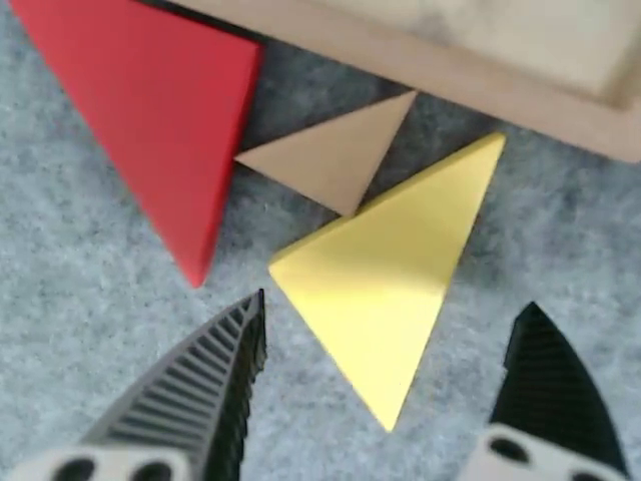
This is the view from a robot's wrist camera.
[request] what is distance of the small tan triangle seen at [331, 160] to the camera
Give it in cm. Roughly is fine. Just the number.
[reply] 12
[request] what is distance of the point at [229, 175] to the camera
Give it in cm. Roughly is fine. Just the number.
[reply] 13
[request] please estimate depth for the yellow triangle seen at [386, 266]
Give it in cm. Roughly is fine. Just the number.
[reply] 13
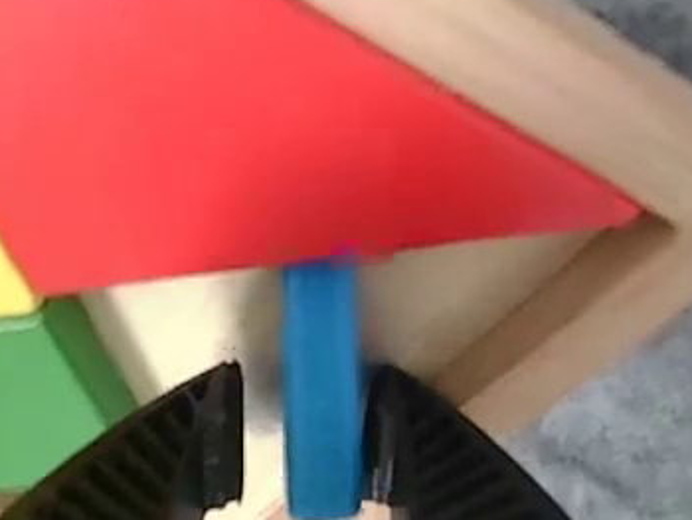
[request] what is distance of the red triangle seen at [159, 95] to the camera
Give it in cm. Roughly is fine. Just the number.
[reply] 9
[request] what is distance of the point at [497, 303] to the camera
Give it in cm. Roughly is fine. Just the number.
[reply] 11
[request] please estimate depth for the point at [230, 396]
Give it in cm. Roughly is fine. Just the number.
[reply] 11
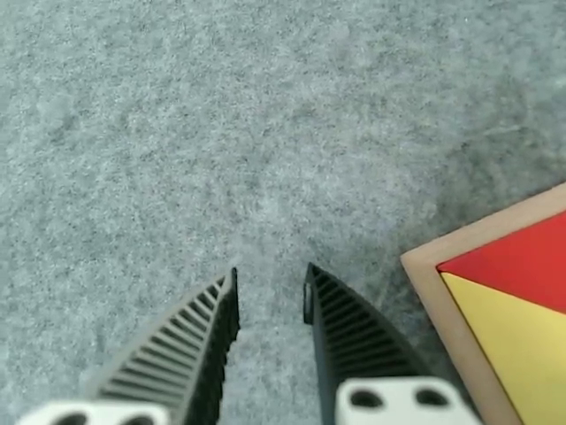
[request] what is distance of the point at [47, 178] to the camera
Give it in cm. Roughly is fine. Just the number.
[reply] 21
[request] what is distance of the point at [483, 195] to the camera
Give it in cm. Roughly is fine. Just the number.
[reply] 16
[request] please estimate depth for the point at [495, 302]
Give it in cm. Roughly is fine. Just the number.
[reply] 15
